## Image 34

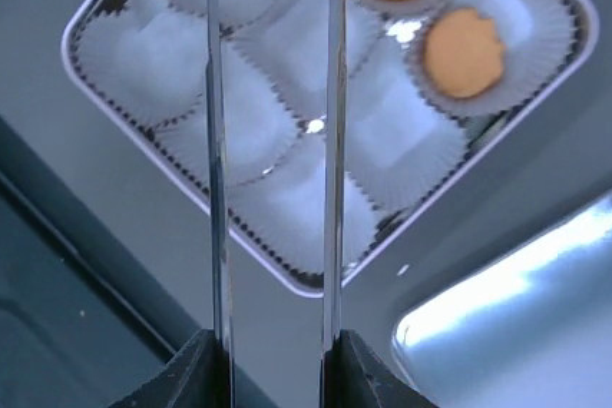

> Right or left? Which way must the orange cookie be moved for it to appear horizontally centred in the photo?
left
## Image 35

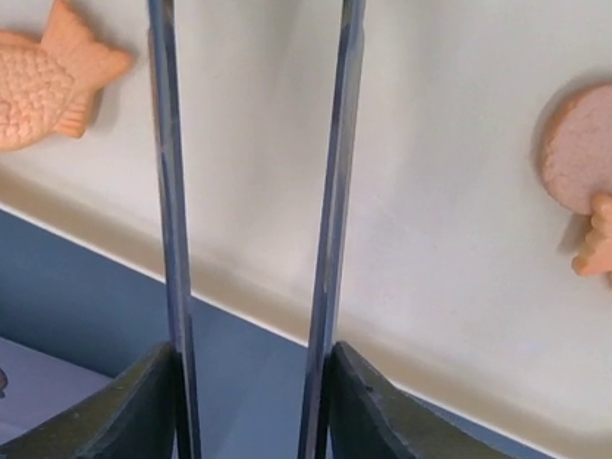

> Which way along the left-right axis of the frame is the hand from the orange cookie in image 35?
left
